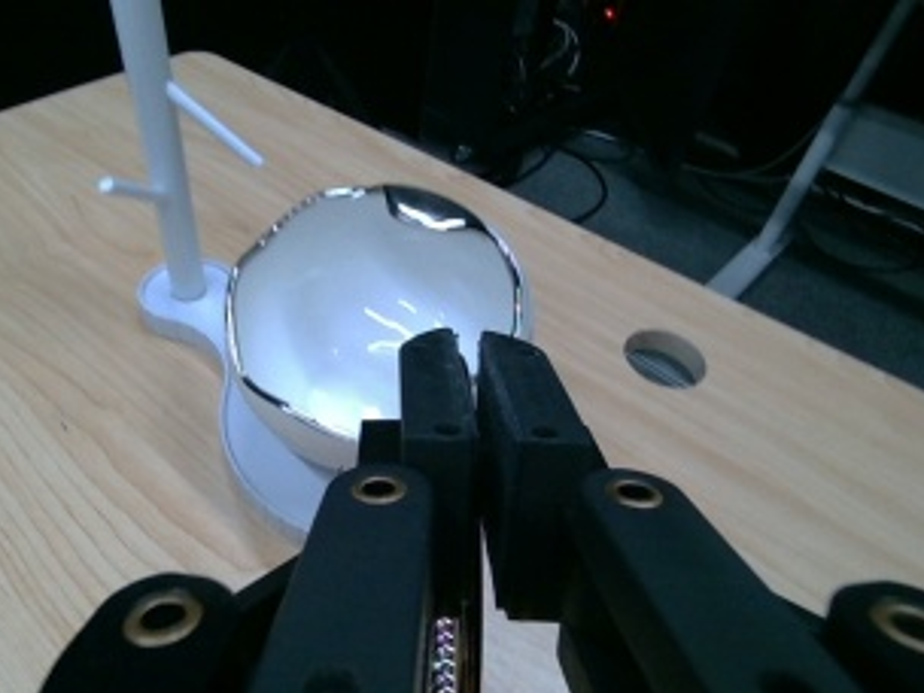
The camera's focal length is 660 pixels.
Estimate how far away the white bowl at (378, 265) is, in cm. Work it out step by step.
Real size ~ 12.2 cm
Opposite edges: (245, 394), (478, 223)
Size in pixels = sqrt((478 - 245)**2 + (394 - 223)**2) = 289 px
Depth = focal length * real size / size in pixels = 660 * 12.2 / 289 = 27.9 cm
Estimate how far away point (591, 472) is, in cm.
7.8
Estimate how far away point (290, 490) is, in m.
0.304
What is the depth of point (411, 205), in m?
0.289
